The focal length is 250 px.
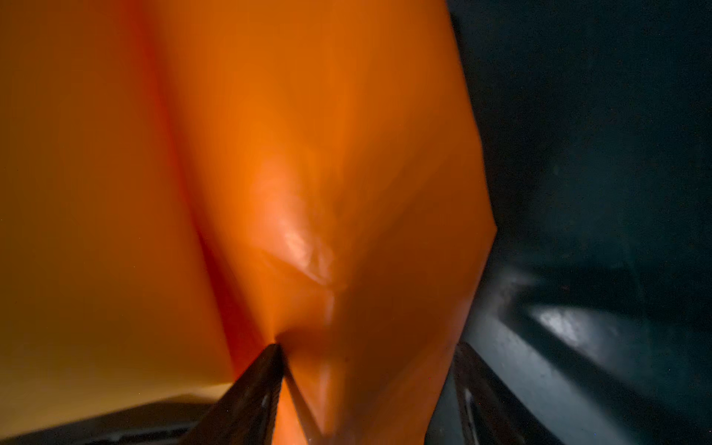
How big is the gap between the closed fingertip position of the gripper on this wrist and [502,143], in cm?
9.3

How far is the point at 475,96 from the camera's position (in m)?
0.100

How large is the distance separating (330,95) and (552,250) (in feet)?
0.288

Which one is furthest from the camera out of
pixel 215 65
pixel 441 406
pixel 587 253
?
pixel 441 406

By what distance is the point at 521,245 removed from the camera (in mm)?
94

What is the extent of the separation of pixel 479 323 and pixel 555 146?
7.4cm

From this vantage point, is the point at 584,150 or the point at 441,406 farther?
the point at 441,406

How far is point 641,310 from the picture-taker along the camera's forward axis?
0.073 m

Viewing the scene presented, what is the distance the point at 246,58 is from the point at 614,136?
10.2 cm

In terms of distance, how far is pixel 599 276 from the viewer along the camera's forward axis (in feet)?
0.258

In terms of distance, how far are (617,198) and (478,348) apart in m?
0.077

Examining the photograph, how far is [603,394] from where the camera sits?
0.082 metres

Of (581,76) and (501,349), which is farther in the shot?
(501,349)

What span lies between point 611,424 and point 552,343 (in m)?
0.025

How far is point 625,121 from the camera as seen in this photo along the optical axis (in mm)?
70

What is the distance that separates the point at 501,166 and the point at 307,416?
4.31 inches

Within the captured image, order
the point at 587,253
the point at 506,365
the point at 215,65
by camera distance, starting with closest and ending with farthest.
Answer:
the point at 215,65, the point at 587,253, the point at 506,365

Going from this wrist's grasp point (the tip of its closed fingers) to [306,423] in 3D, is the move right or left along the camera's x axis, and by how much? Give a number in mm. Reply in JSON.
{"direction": "left", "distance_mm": 19}

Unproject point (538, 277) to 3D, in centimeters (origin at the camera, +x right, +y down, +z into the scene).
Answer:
(6.4, 2.2, 9.2)

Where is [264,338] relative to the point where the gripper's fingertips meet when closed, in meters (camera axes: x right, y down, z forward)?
(-0.039, -0.004, 0.005)

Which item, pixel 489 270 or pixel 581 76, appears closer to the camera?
pixel 581 76

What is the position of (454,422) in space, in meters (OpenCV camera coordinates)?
(0.046, 0.101, 0.129)

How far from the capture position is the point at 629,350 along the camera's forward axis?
0.075 metres

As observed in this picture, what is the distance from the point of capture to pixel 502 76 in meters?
0.092

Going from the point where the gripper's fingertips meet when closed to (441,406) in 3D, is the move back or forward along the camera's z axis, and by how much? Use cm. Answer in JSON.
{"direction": "forward", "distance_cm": 3.9}

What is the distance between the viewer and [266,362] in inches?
3.26

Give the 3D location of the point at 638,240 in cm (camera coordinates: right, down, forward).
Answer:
(7.8, 0.7, 7.1)
